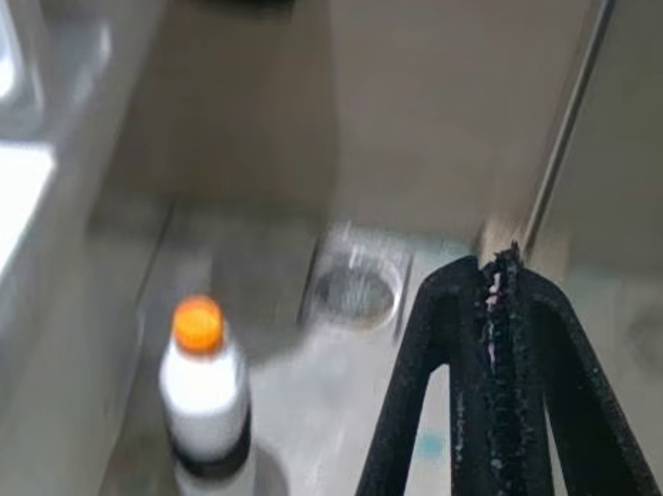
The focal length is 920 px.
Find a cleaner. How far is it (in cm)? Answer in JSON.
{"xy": [201, 367], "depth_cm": 58.9}
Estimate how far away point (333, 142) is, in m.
0.875
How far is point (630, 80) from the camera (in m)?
0.747
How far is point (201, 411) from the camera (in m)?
0.595
